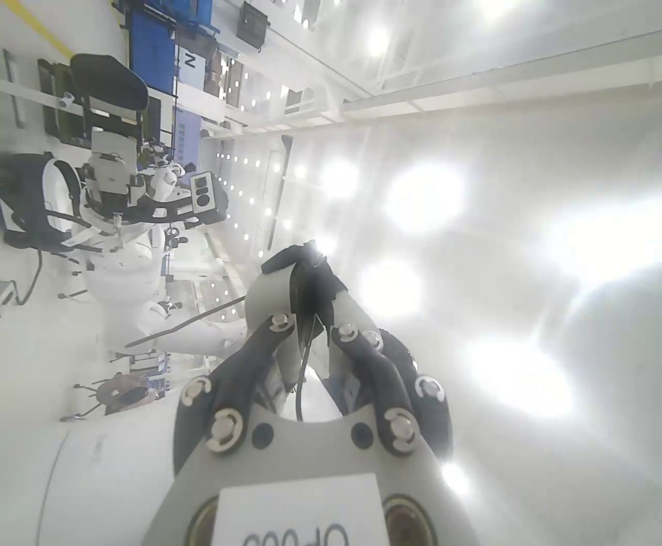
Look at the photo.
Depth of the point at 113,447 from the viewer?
Around 12.1 in
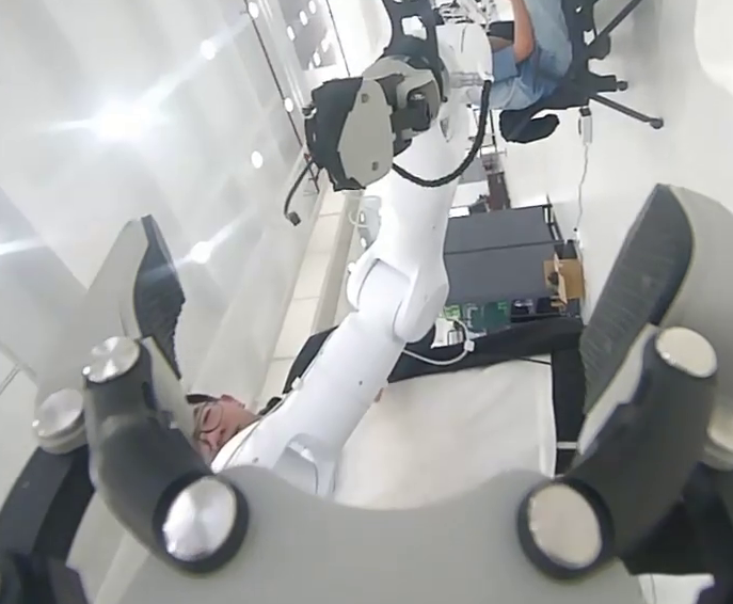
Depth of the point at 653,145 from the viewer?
Around 88.1 in
